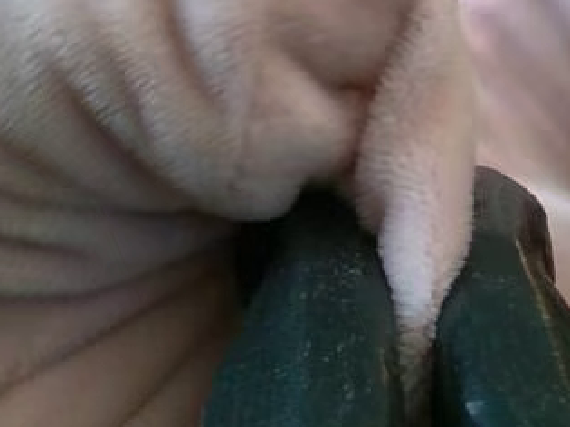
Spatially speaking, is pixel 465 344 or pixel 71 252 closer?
pixel 465 344

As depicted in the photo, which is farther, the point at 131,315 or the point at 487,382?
the point at 131,315

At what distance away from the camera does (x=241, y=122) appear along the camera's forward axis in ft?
0.220

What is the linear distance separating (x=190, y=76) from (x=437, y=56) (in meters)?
0.023

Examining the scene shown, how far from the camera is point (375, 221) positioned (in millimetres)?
68

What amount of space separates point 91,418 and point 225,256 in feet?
0.080

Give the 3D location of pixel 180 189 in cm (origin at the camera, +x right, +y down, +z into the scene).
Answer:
(-1.1, -0.3, 7.5)

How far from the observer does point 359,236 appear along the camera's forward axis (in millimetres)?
70

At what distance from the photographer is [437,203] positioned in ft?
0.216

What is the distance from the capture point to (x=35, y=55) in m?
0.065

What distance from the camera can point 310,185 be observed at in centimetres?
7.4

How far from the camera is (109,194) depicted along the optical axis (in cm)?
7.7

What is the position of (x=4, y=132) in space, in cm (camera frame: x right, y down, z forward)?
(-2.6, -0.8, 6.9)

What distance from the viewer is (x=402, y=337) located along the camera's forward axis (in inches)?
2.51

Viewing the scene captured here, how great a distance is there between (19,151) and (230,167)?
20 mm

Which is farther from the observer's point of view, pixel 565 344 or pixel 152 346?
pixel 152 346

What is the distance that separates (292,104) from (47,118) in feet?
0.074

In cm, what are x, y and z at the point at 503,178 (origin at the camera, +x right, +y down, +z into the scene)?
(2.5, -0.4, 8.0)

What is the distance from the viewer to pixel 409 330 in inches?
2.51
